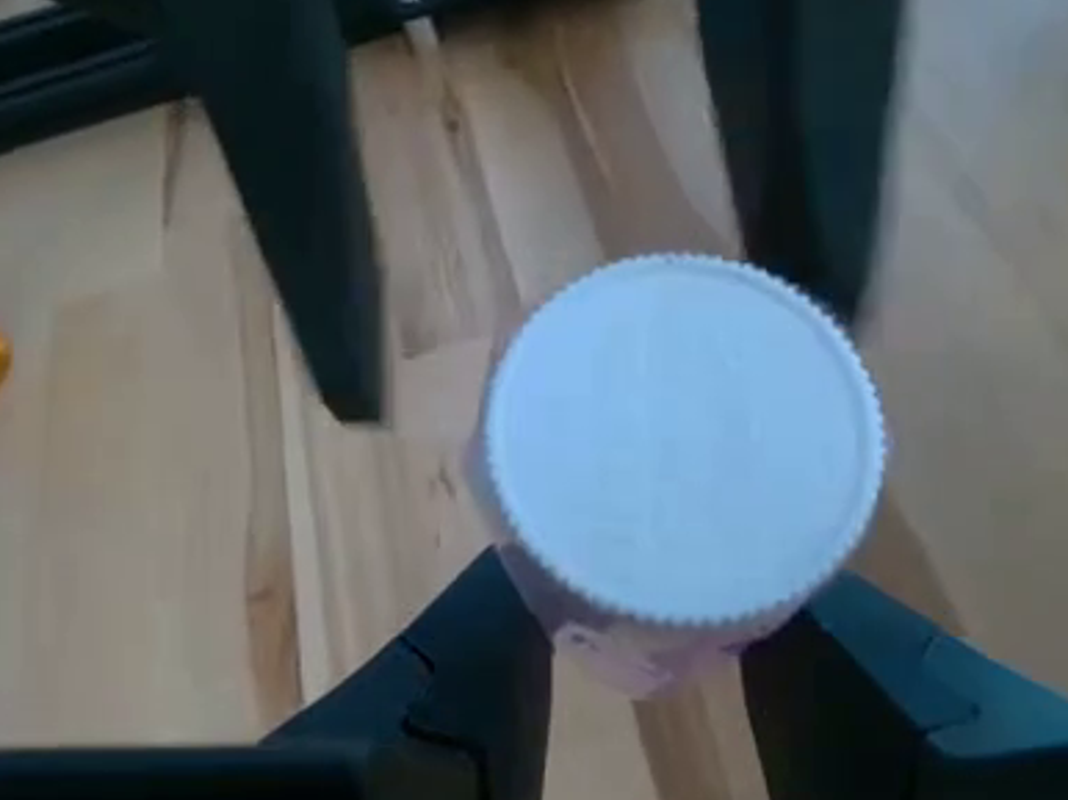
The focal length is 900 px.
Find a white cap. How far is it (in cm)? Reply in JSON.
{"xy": [684, 419], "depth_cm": 6.1}
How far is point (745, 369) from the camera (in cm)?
6.2
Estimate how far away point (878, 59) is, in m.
0.08
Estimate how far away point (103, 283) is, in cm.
34.7
